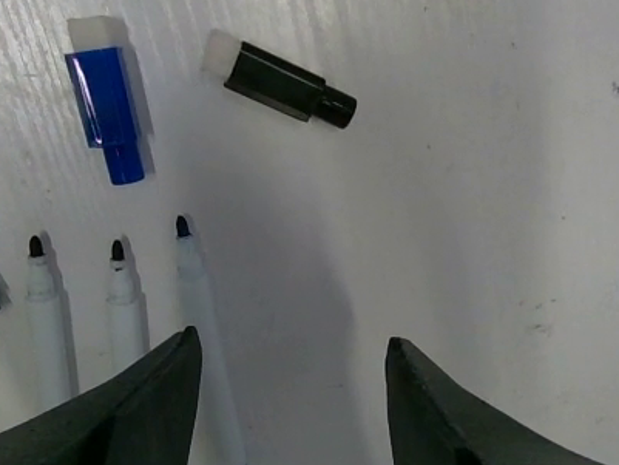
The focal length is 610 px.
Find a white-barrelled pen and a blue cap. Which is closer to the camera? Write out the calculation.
White-barrelled pen: at (43, 298), depth ≈ 16.5 cm
Blue cap: at (98, 74), depth ≈ 14.2 cm
Compare the depths: 14.2 < 16.5
Closer: blue cap
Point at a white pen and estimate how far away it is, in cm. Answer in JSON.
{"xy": [218, 407], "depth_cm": 19.2}
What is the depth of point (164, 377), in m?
0.115
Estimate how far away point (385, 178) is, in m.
0.175
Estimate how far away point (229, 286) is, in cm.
17.9
